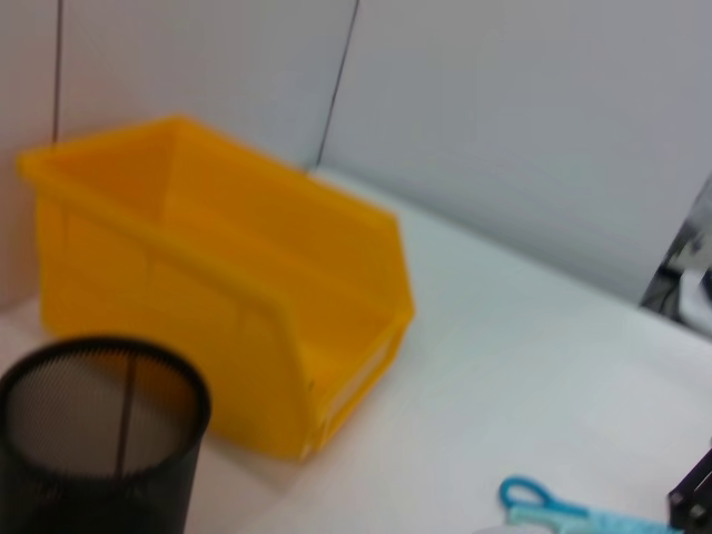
checking depth order, the yellow bin located at (224, 279) or the spot at (636, 379) nearer the camera?
a) the yellow bin located at (224, 279)
b) the spot at (636, 379)
Answer:
a) the yellow bin located at (224, 279)
how far is it the spot at (77, 415) to the yellow bin located at (224, 279)
a) 9 centimetres
b) 5 centimetres
Answer:
a) 9 centimetres
Tell me the distance between the camera and the spot at (435, 187).
a) 135 centimetres
b) 77 centimetres
Answer:
b) 77 centimetres
From where this photo was taken, how far away is the spot at (492, 427)?
a) 11 centimetres
b) 22 centimetres
c) 45 centimetres
Answer:
c) 45 centimetres
What's the distance to the spot at (77, 415) from the camera position?
a) 28 centimetres
b) 7 centimetres
c) 15 centimetres
d) 56 centimetres
Answer:
a) 28 centimetres
Measure the spot at (636, 379) to the spot at (344, 305), straight line.
a) 52 centimetres
b) 112 centimetres
c) 11 centimetres
d) 24 centimetres
Answer:
d) 24 centimetres
The spot at (344, 305): more than 20 centimetres from the lens or not?
a) No
b) Yes
Answer:
b) Yes
